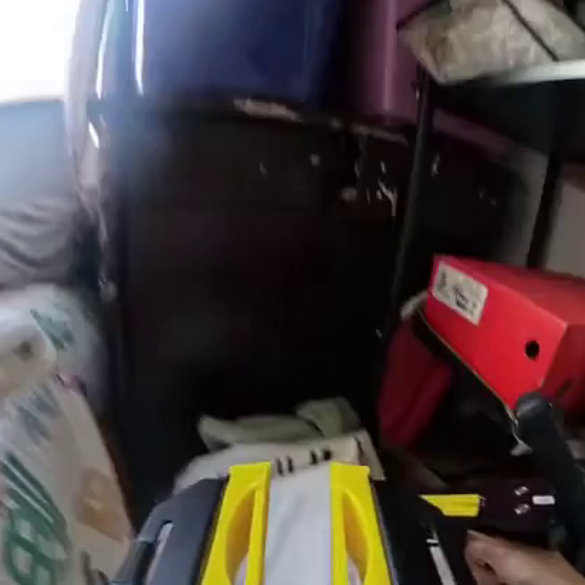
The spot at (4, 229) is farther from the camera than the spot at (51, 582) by 0.576 metres.
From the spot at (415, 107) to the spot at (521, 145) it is 0.245 metres.
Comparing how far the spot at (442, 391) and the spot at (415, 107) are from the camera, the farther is the spot at (415, 107).
